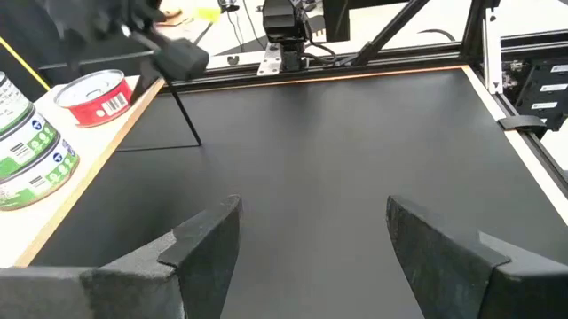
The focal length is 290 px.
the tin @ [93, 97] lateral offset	Left: 24 cm
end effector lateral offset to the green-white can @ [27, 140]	Left: 24 cm
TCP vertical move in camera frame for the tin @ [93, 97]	Up
